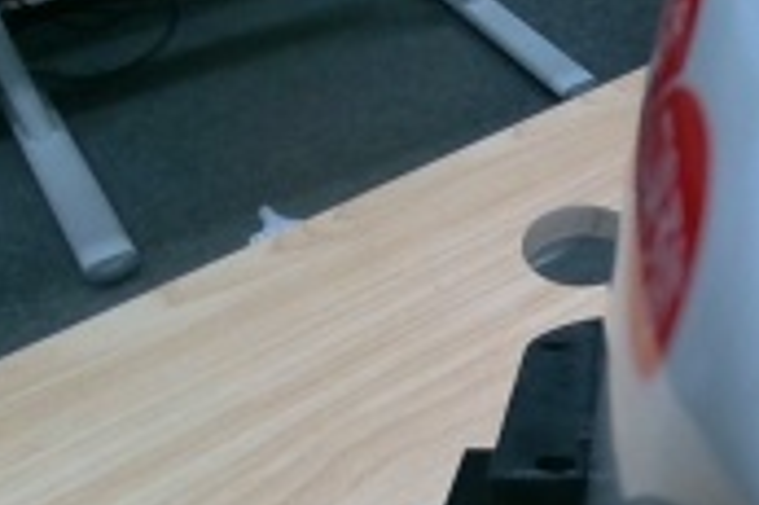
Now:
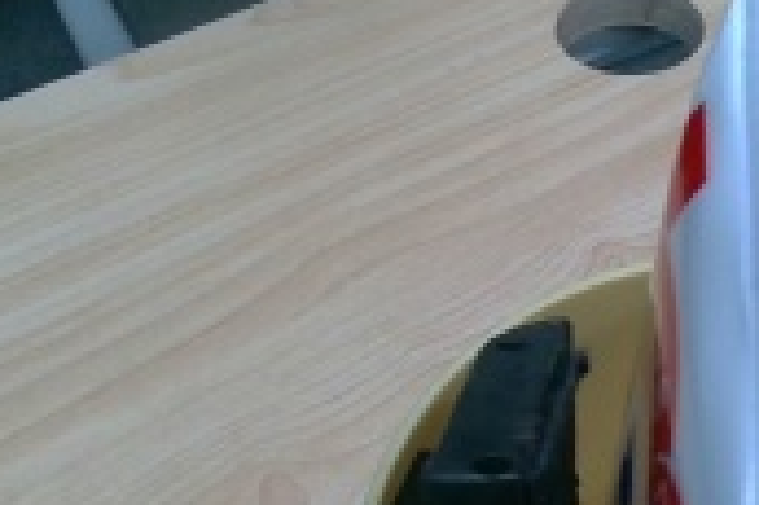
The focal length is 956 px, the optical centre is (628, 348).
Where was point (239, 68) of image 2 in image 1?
[264, 291]
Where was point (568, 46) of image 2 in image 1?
[533, 261]
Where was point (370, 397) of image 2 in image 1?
out of view
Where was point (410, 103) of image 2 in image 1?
[408, 318]
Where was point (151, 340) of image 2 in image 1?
out of view
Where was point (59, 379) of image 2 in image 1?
out of view
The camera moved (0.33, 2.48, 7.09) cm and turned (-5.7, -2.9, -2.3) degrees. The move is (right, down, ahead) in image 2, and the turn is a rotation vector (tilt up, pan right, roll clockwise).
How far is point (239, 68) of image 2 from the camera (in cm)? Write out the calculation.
Match in image 1: (264, 291)
Lens distortion: small
Without the rotation = (264, 291) rotated by (5.7, 2.9, 2.3) degrees = (319, 183)
Disparity in y = 183 − 68 = 115 px
Pixels from centre = 183 − 348 = -165 px
Depth = (focal length × move down − pixels from centre × move ahead) ÷ disparity = (956 × 2.48 − (-165) × 7.09) ÷ 115 = (2370.88 − (-1169.85)) ÷ 115 = 3540.73 ÷ 115 = 30.8 cm
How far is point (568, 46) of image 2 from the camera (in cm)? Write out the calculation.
Match in image 1: (533, 261)
Lens distortion: small
Without the rotation = (533, 261) rotated by (5.7, 2.9, 2.3) degrees = (586, 162)
Disparity in y = 162 − 46 = 116 px
Pixels from centre = 162 − 348 = -186 px
Depth = (focal length × move down − pixels from centre × move ahead) ÷ disparity = (956 × 2.48 − (-186) × 7.09) ÷ 116 = (2370.88 − (-1318.74)) ÷ 116 = 3689.62 ÷ 116 = 31.8 cm
